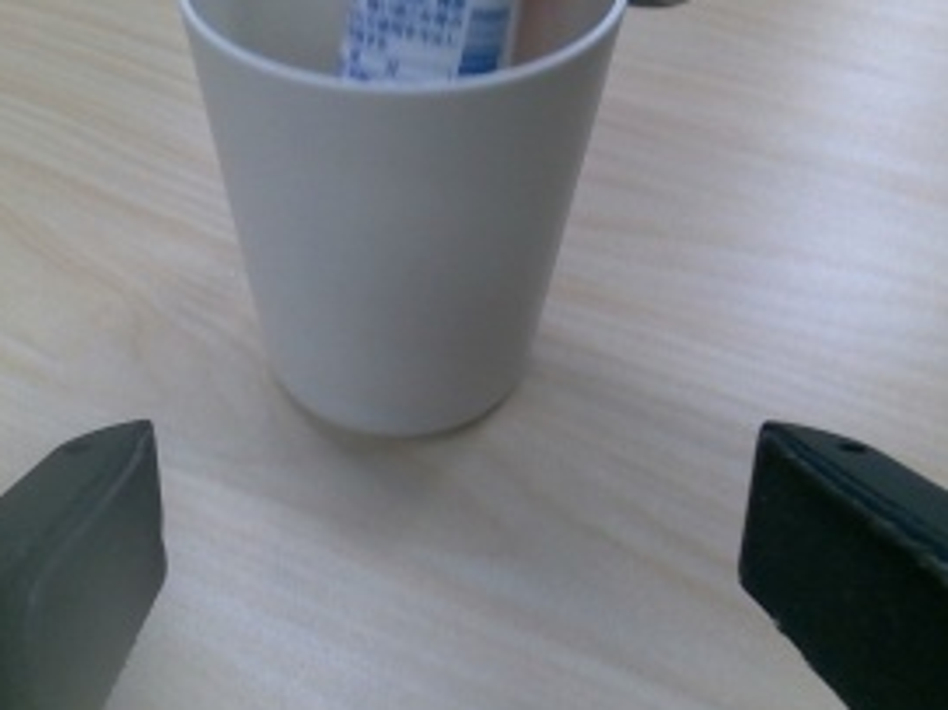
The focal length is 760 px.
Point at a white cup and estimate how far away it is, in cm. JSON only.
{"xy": [397, 183], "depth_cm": 12.1}
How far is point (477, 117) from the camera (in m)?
0.112
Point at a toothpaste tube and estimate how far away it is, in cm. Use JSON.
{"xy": [421, 36], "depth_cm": 12.3}
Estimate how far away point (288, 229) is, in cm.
13.7
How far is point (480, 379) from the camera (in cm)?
17.6
